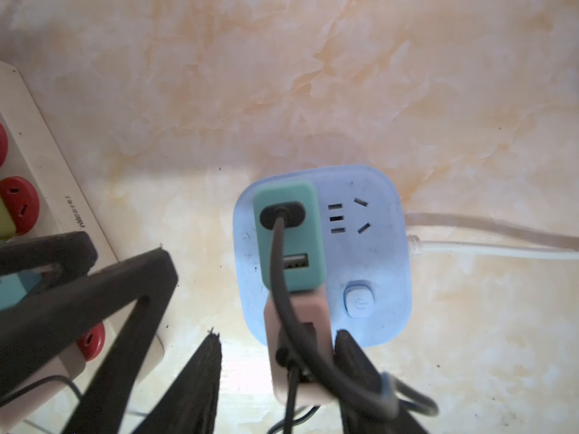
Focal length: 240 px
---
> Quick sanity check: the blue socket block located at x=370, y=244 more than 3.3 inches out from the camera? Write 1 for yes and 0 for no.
1
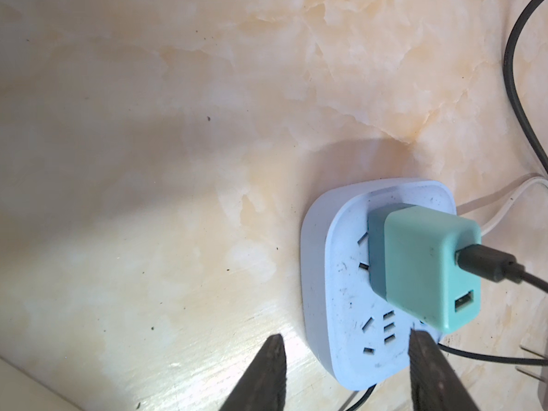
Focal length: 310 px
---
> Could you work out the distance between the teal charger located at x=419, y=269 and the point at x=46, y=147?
Roughly 5.7 inches in a straight line.
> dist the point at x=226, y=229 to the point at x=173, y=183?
My estimate is 1.2 inches.
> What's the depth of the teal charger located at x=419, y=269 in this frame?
4.6 inches or so.
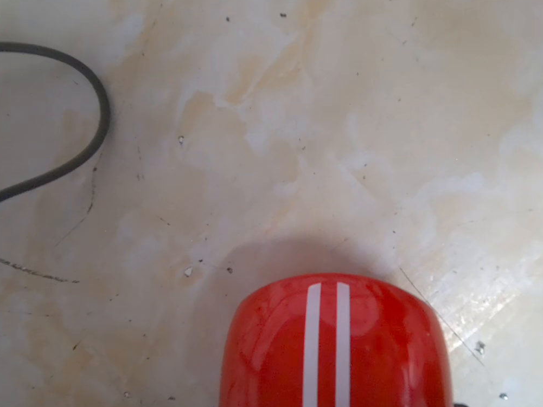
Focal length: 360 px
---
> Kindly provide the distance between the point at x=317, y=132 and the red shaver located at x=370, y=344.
The distance is about 2.4 inches.
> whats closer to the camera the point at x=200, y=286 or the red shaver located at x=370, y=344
It's the red shaver located at x=370, y=344.
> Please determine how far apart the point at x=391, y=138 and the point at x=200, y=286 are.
Approximately 2.8 inches.
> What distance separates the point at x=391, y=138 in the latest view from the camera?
4.2 inches, roughly.
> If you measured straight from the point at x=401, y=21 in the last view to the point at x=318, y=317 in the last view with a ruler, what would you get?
Roughly 3.3 inches in a straight line.
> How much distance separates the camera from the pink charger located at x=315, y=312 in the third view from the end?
Roughly 3.7 inches from the viewpoint.
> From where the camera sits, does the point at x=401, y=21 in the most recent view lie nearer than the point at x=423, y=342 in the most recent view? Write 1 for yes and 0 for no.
0
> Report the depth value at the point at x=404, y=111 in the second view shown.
7.3 inches.
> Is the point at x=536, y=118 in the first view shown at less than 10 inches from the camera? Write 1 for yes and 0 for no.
1
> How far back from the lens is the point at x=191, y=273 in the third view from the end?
7.0 inches from the camera.
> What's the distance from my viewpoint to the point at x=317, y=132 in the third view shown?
4.3 inches.
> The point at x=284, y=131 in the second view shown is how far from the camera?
It's about 6.3 inches away.
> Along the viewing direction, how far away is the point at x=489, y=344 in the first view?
The depth is 6.6 inches.
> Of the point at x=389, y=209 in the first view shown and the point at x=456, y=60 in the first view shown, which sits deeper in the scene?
That would be the point at x=456, y=60 in the first view shown.
